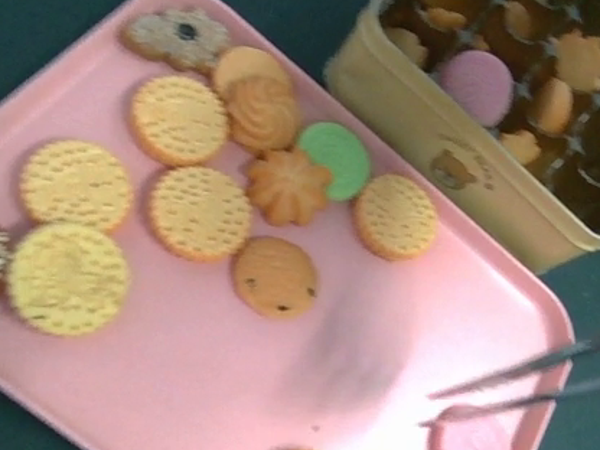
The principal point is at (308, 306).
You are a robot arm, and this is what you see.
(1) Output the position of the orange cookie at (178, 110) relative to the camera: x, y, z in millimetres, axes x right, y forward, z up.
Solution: (-63, 304, 95)
